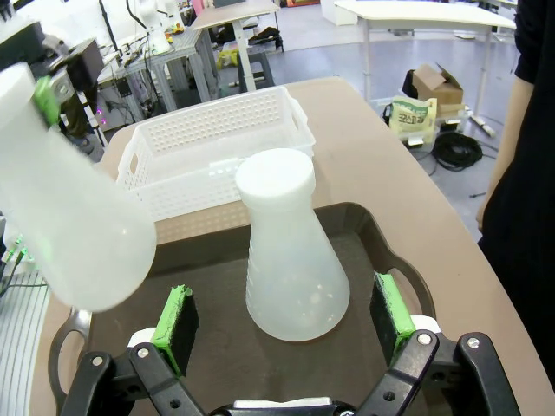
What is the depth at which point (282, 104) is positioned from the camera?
0.54 meters

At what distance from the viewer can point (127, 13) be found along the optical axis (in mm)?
1934

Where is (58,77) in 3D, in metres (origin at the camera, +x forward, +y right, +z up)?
(0.136, -0.126, 0.079)

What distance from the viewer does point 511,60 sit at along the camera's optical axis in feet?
10.12

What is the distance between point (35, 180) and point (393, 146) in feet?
1.61

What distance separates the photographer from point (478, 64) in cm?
296.1

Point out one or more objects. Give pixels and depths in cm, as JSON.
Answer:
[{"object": "held flask", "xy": [61, 217], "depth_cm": 15.5}]

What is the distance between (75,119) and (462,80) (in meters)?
3.80

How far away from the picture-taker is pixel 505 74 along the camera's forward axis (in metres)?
2.75

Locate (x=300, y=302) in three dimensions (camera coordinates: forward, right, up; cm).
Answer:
(24.0, 1.7, -6.8)

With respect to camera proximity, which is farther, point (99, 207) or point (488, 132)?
point (488, 132)

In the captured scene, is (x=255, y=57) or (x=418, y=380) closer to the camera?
(x=418, y=380)

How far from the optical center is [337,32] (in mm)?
4206

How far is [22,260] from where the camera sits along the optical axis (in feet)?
1.97

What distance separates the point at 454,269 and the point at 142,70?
2.61 meters

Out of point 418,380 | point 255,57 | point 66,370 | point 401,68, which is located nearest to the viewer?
point 418,380

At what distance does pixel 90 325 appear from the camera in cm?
33.1

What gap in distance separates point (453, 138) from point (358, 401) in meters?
2.07
